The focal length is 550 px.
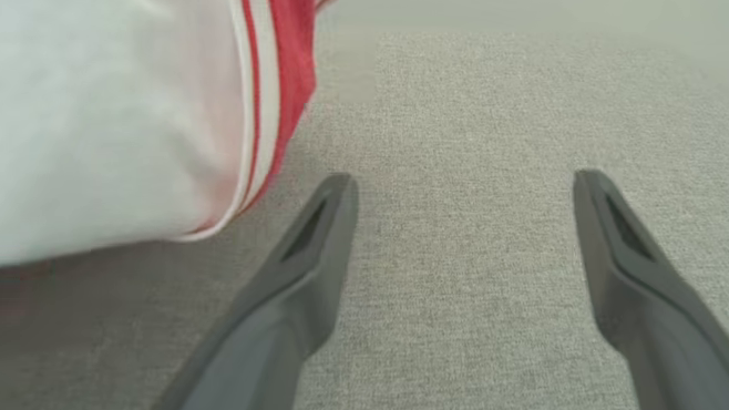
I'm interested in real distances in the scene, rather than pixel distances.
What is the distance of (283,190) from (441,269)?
0.090 metres

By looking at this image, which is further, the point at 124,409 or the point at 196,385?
the point at 124,409

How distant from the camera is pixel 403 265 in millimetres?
246

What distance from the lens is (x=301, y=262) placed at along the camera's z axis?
88mm

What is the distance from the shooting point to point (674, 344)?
6.7 centimetres

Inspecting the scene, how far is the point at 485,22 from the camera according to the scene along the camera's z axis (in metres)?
0.786

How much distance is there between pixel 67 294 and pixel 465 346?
0.160 metres

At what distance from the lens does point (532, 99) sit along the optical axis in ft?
1.154

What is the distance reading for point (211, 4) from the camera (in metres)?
0.145

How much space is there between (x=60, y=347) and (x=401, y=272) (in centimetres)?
13.1

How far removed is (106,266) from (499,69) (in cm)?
27.7

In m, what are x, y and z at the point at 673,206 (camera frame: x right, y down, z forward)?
(0.165, 0.002, 0.273)

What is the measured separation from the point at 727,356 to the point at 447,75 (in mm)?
332

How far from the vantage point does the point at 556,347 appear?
0.707 feet

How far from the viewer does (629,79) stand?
1.261 ft

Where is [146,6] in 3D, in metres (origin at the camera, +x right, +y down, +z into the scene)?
(-0.052, -0.048, 0.134)

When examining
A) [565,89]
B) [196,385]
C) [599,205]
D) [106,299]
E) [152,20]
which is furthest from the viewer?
[565,89]

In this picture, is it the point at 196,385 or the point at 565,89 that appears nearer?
the point at 196,385

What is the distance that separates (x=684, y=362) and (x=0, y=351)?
23.5 centimetres

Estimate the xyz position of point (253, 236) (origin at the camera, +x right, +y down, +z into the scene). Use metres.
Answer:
(-0.049, 0.014, 0.259)

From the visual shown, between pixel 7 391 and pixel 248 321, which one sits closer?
pixel 248 321

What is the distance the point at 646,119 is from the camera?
33.9cm

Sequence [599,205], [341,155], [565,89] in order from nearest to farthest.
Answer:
[599,205]
[341,155]
[565,89]
